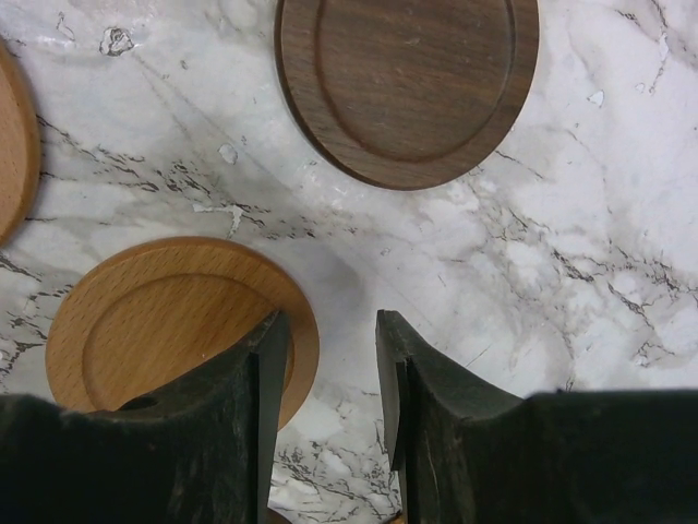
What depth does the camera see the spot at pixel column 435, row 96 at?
5.6 inches.
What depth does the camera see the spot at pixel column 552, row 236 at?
7.2 inches.
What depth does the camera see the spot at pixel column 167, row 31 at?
4.7 inches.
